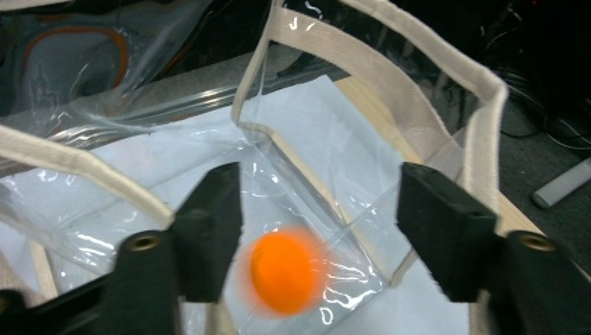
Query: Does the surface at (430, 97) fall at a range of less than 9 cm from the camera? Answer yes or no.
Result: no
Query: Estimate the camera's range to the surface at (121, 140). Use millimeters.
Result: 326 mm
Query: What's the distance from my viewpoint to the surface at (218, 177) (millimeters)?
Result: 90 mm
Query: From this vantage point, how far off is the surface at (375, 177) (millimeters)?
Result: 341 mm
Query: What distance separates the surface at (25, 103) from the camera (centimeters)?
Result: 17.1 cm
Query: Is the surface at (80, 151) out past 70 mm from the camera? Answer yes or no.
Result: yes
